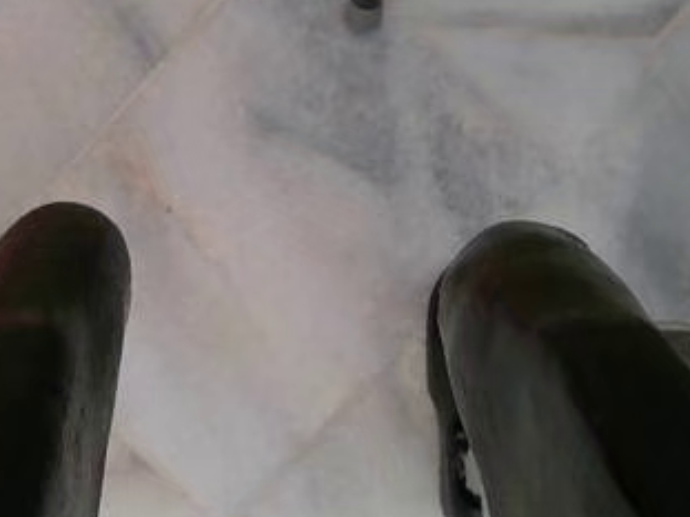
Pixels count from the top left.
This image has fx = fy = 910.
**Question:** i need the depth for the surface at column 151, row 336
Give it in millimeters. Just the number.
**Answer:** 647

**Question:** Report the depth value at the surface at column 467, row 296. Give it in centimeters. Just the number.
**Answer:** 10.2

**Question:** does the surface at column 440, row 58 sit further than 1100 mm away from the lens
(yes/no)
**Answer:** no

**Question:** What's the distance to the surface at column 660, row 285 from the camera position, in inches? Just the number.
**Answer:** 25.6

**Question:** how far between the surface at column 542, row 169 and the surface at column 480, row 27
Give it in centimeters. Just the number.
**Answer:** 11.0

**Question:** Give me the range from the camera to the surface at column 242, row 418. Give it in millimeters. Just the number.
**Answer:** 646

